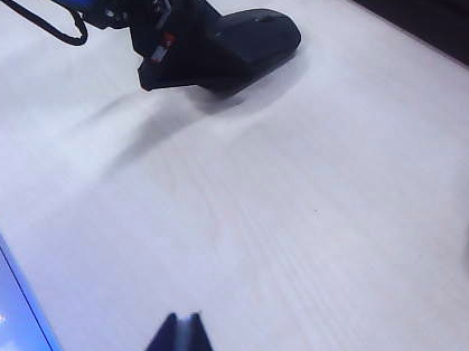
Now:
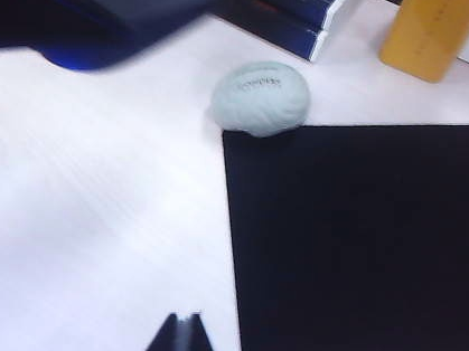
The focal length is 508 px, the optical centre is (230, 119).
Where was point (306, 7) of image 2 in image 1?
out of view
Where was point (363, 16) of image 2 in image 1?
out of view
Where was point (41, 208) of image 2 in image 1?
[246, 318]
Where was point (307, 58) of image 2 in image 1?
out of view
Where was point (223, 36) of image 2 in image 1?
out of view
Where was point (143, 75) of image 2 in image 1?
[388, 156]
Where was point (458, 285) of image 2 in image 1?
out of view
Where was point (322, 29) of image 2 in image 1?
out of view
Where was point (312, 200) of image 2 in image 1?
out of view
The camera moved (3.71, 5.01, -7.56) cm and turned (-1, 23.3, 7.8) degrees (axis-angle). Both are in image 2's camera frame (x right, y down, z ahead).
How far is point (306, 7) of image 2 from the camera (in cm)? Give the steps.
Same point in image 1: out of view, so can't triangulate
Depth by eye ≈ 43.3 cm
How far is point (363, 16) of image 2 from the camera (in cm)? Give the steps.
Same point in image 1: out of view, so can't triangulate
Depth by eye ≈ 50.1 cm
